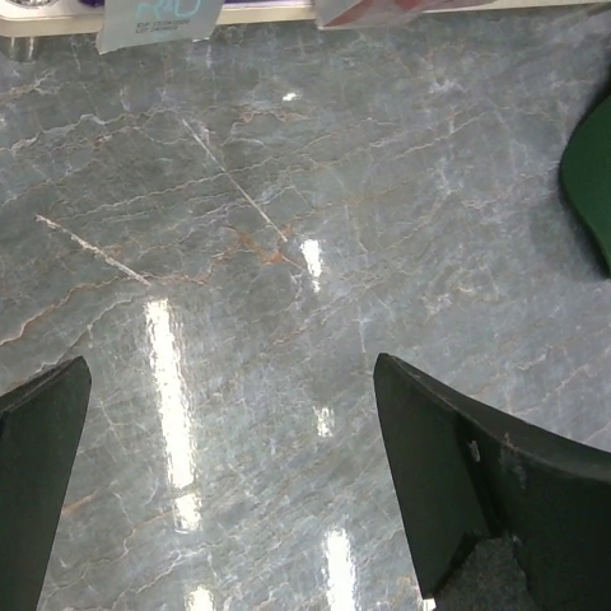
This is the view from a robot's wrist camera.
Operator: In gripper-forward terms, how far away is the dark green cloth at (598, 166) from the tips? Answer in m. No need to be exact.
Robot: Still 0.27 m.
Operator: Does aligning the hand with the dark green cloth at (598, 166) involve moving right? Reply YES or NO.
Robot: YES
